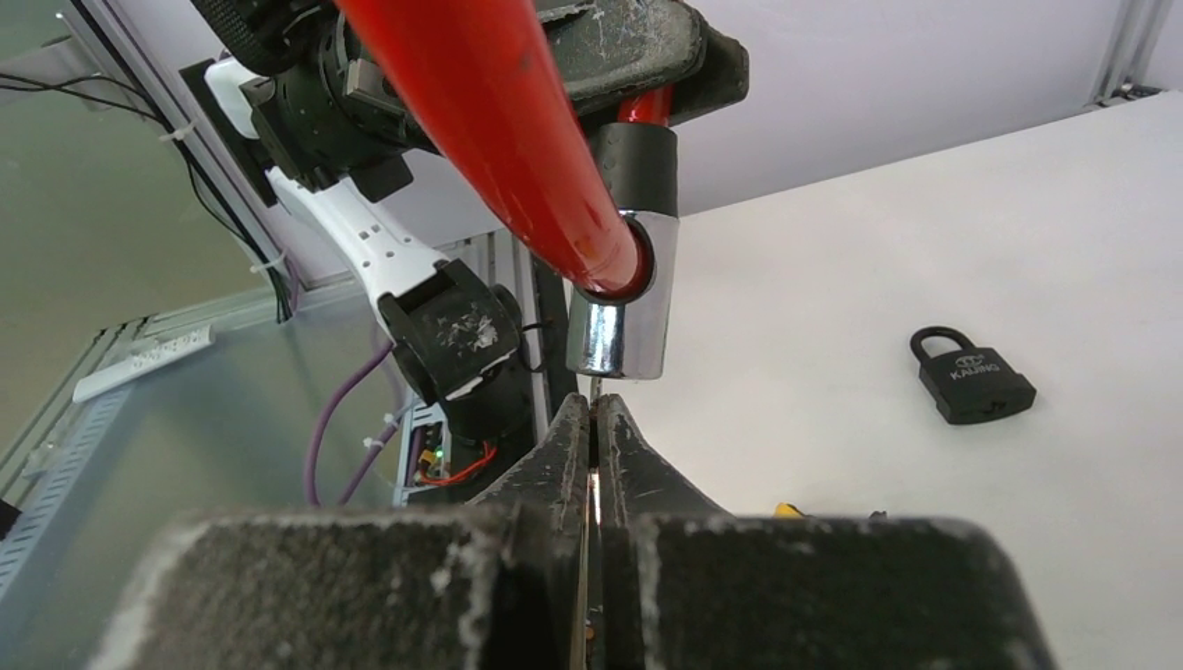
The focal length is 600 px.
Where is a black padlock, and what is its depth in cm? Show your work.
Position in the image: (975, 384)
Opposite edges: (915, 335), (1005, 416)
Size in the image = sqrt((1005 - 915)^2 + (416 - 335)^2) = 121 px
Real size: about 8.5 cm
Distance = focal length * real size / size in the image = 600 * 8.5 / 121 = 42.1 cm
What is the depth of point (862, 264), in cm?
54.9
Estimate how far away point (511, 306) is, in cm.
42.1
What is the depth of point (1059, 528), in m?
0.346
